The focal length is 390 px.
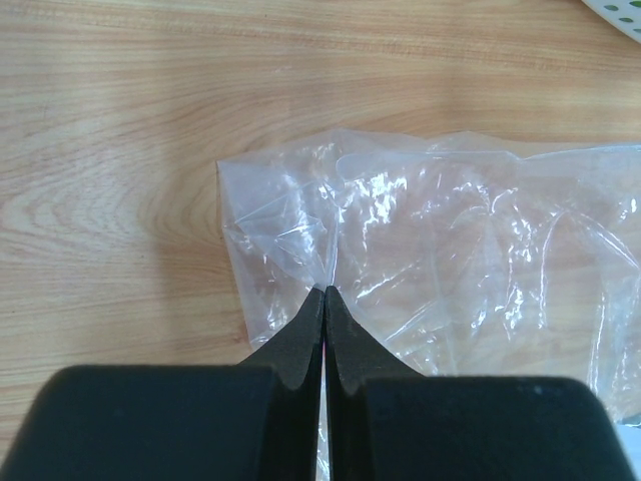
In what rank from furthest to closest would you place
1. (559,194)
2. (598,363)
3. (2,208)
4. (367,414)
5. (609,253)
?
1. (598,363)
2. (609,253)
3. (559,194)
4. (2,208)
5. (367,414)

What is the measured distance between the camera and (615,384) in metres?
0.261

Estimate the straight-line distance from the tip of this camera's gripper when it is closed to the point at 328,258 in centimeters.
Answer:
2.2

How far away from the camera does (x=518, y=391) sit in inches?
1.26

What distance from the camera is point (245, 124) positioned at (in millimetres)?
143

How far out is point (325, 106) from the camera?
0.499 feet

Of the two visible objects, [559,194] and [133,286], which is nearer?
[133,286]

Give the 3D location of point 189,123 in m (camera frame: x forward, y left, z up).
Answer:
(0.137, 0.048, 0.042)

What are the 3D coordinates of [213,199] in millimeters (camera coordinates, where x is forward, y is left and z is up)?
(145, 42, 16)

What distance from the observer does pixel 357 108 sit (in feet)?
0.514

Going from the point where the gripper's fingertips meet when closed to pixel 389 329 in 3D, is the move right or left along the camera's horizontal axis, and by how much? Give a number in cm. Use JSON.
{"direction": "right", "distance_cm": 3.1}

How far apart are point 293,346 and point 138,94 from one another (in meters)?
0.100

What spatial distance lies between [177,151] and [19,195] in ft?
0.167

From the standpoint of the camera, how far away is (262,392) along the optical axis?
0.032 m

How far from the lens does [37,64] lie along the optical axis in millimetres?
118

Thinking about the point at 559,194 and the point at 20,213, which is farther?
the point at 559,194

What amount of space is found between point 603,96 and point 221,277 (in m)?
0.211

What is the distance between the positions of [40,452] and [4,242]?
128 mm

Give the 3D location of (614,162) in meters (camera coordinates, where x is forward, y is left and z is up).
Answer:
(0.214, -0.159, 0.045)

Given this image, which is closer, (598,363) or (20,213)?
(20,213)

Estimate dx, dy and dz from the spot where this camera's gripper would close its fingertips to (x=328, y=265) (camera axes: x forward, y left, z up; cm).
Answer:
(1.8, -0.1, 1.1)

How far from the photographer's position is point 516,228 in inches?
7.88

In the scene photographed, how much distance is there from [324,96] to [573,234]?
16.2 centimetres

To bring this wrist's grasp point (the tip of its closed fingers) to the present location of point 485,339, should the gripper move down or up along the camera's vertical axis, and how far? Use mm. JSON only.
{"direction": "down", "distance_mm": 31}

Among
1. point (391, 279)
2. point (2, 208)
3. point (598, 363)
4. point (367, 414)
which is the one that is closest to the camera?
point (367, 414)

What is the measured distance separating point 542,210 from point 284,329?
166mm

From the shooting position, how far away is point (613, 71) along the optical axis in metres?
0.200
